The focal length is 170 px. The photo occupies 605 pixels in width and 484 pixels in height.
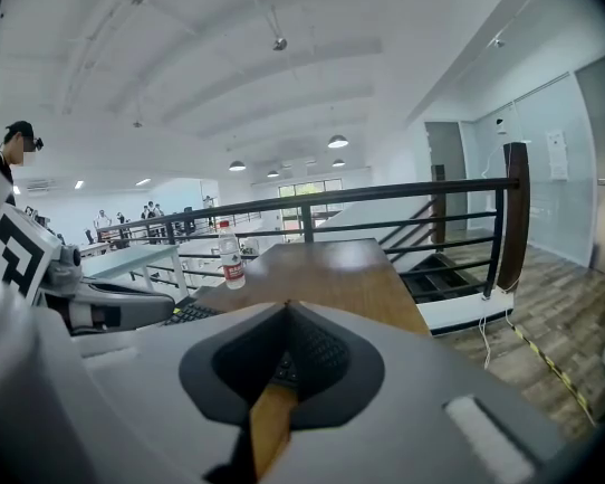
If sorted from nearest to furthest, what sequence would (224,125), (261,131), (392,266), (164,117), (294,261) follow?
(392,266), (294,261), (164,117), (224,125), (261,131)

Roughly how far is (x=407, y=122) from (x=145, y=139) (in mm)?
6155

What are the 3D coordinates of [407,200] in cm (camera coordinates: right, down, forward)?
(148.2, -54.4, 212.8)

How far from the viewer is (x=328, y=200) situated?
39.13 inches

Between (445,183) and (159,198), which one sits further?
(159,198)

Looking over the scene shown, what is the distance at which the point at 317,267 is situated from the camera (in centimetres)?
65.1

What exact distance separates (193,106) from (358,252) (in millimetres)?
4541

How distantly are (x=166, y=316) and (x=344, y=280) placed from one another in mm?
477

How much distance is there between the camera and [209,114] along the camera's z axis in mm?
3141

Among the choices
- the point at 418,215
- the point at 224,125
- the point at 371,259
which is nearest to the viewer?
the point at 371,259

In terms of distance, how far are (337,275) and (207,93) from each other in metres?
4.245

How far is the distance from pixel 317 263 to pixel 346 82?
4186 millimetres

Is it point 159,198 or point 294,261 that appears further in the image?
point 159,198

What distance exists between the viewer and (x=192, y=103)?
8.399 feet

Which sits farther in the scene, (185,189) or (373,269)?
(185,189)

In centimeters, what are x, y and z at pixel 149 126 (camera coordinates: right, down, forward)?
(-387.5, -282.1, 269.2)

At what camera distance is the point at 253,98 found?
2.982 meters

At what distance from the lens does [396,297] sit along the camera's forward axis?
15.54 inches

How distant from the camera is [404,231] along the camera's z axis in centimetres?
220.2

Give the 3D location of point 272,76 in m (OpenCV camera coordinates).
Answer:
(-0.536, -3.240, 2.391)

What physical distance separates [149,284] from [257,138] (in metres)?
5.079

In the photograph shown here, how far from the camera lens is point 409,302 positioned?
0.367 meters

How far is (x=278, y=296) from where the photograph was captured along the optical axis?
47.9 centimetres
